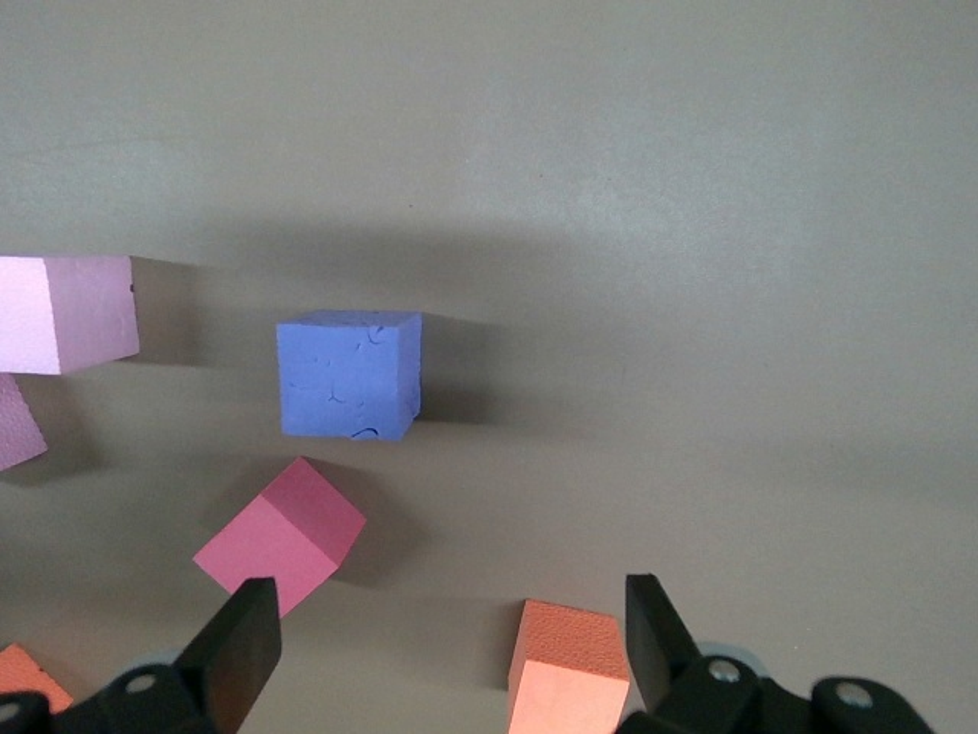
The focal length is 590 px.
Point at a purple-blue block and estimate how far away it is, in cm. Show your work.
Location: (347, 363)
Edge pixels: (280, 375), (419, 375)
Apparent size = 419 - 280 = 139 px
Physical size ~ 7.4 cm
Distance = focal length * physical size / apparent size = 590 * 7.4 / 139 = 31.4 cm
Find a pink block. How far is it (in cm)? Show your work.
Location: (297, 531)
Edge pixels: (247, 505), (321, 583)
Apparent size = sqrt((321 - 247)**2 + (583 - 505)**2) = 108 px
Physical size ~ 5.8 cm
Distance = focal length * physical size / apparent size = 590 * 5.8 / 108 = 31.7 cm
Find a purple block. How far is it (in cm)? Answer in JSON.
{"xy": [22, 442], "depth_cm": 36.4}
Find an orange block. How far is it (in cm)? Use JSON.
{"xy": [569, 673], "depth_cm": 32.7}
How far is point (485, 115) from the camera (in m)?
0.321
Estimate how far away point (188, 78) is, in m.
0.326
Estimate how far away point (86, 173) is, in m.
0.341
